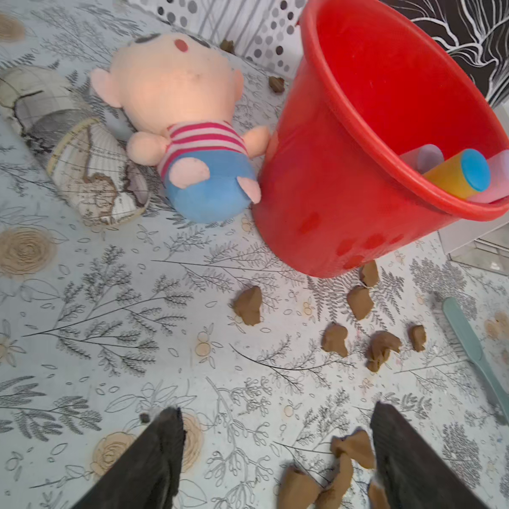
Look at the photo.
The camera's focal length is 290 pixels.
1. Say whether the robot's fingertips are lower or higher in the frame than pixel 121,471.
higher
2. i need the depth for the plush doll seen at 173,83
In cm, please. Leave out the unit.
23.6
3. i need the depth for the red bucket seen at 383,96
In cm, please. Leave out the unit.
30.7
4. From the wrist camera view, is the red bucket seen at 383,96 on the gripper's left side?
nope
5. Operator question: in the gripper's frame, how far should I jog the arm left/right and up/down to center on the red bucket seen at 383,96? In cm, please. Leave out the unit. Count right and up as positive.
[11.8, 9.2]
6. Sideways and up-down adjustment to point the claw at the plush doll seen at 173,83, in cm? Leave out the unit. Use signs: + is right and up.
[-8.2, 10.0]
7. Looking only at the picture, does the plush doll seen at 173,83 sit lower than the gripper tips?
nope
